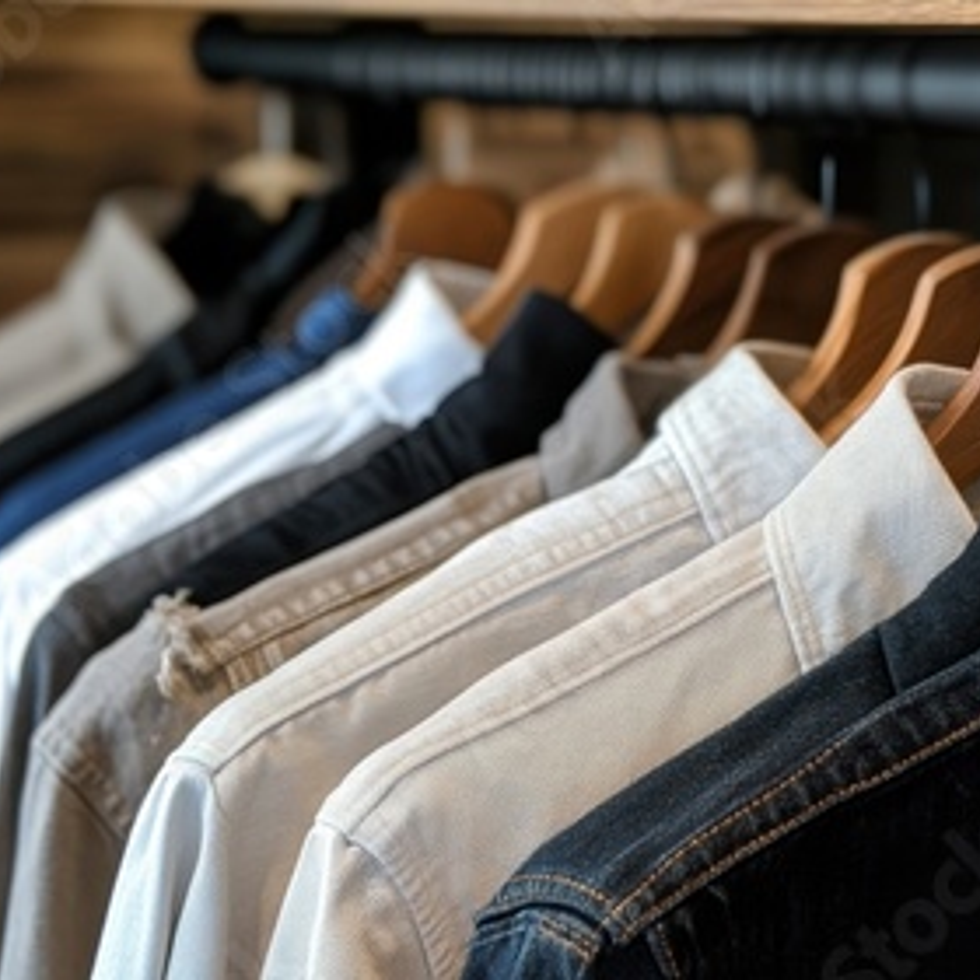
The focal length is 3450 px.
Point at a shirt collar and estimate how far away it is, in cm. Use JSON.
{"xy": [869, 516], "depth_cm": 132.8}
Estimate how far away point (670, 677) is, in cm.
132.4
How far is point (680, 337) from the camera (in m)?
1.706
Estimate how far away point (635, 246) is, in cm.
179.0
